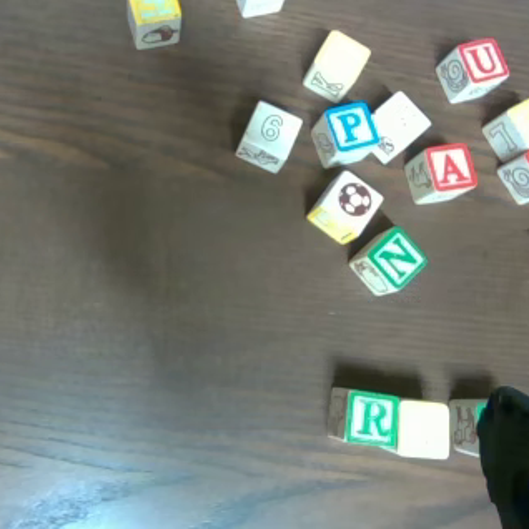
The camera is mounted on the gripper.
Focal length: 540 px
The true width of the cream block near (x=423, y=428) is 3 centimetres.
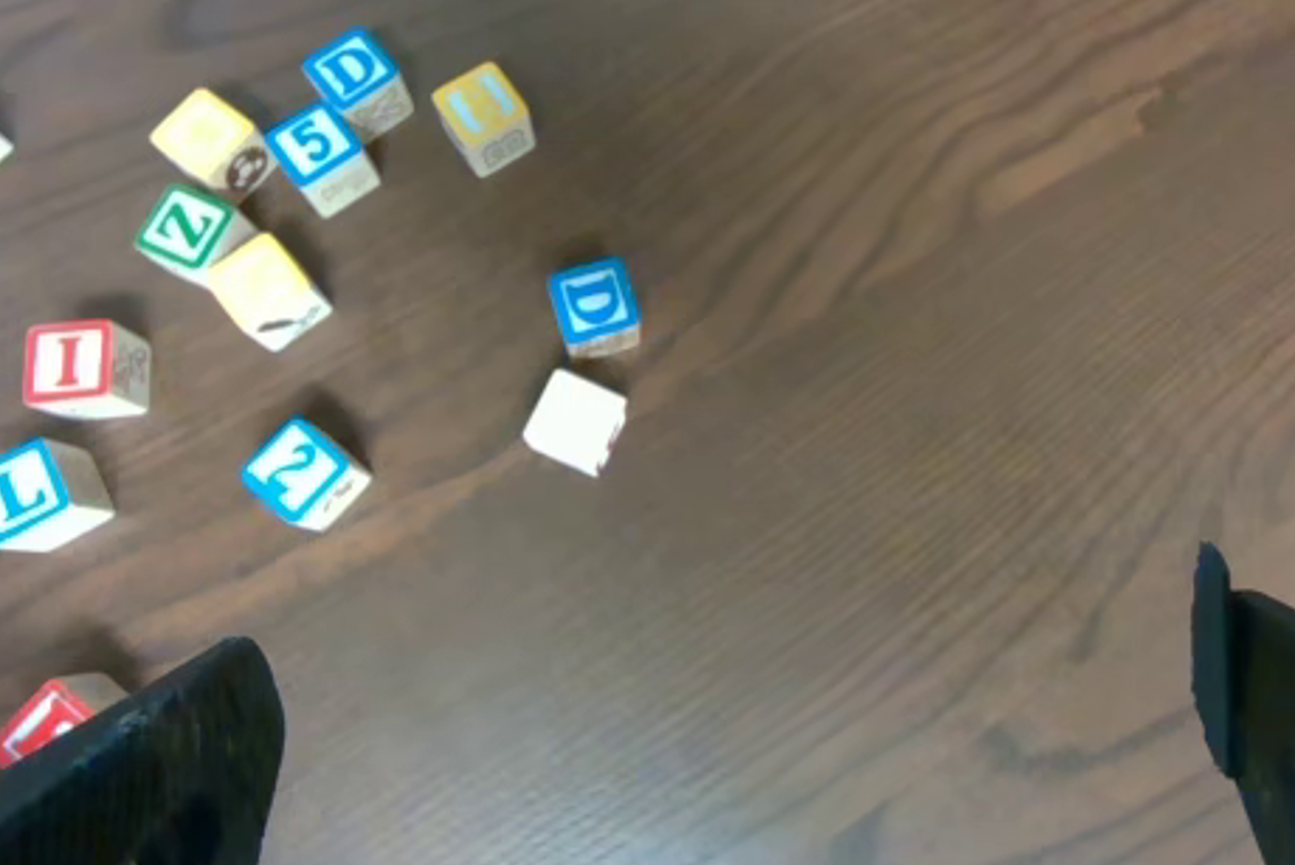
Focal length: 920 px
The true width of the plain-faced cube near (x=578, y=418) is 3 centimetres.
